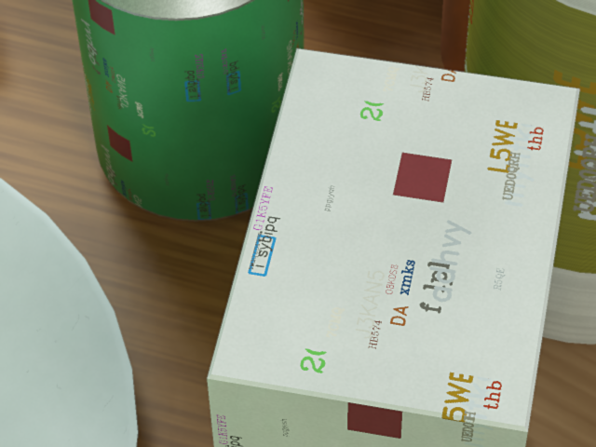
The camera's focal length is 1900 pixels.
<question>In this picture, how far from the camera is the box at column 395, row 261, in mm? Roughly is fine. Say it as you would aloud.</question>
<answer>Four hundred thirty-eight millimetres.</answer>
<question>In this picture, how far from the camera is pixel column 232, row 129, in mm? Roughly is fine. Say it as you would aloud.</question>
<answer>Six hundred fourteen millimetres.</answer>
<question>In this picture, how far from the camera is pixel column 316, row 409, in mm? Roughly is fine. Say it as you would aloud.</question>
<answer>Four hundred twenty-two millimetres.</answer>
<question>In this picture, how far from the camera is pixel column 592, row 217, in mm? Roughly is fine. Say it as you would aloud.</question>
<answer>Five hundred sixty-seven millimetres.</answer>
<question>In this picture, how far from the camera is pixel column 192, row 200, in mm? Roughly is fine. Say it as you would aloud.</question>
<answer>Six hundred forty millimetres.</answer>
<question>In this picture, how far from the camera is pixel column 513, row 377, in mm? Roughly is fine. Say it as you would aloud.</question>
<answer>Four hundred nineteen millimetres.</answer>
